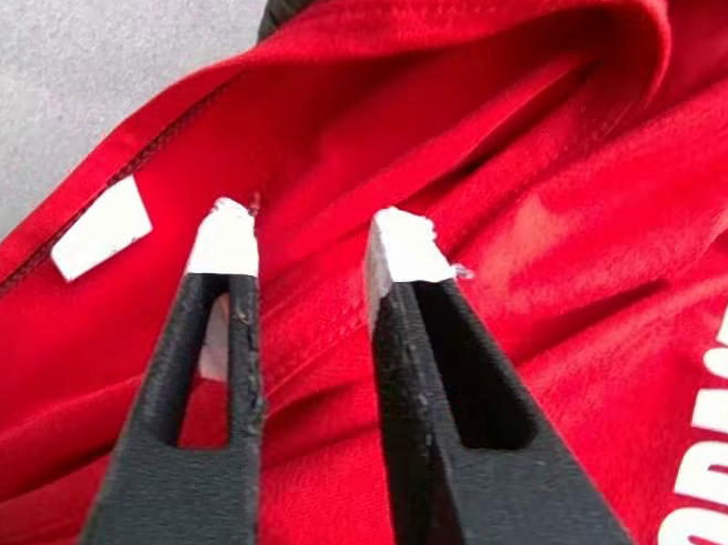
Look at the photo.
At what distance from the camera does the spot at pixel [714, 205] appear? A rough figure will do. Approximately 16 centimetres.
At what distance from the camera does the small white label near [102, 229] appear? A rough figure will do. Approximately 17 centimetres.
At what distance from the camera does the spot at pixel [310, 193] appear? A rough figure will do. Approximately 15 centimetres.
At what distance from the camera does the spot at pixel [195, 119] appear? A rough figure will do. Approximately 16 centimetres.
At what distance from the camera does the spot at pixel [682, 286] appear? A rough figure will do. Approximately 16 centimetres.
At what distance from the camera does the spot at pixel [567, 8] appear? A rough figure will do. Approximately 15 centimetres.
